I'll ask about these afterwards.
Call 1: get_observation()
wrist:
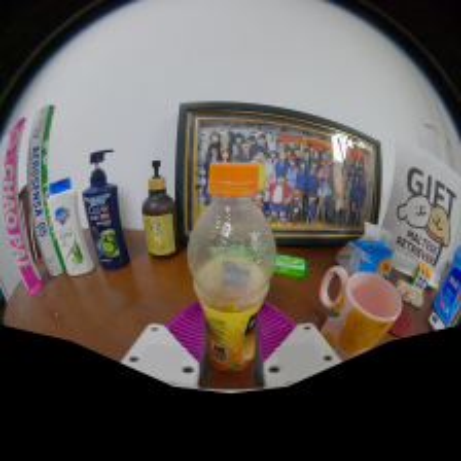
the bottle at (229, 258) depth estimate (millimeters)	87
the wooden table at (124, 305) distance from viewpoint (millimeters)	243
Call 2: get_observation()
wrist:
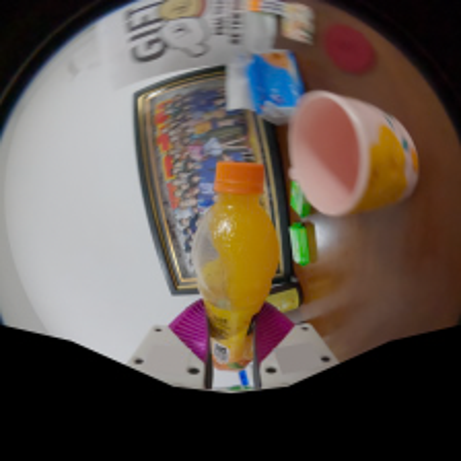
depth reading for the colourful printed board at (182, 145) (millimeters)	402
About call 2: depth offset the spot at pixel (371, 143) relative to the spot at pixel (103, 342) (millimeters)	-573
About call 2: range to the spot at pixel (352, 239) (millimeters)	211
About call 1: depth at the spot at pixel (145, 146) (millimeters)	430
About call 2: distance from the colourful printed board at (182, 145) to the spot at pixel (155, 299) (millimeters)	511
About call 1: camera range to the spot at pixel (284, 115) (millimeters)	362
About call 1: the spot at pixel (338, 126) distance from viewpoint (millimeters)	363
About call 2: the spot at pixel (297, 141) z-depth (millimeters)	142
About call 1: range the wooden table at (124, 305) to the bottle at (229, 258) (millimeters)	264
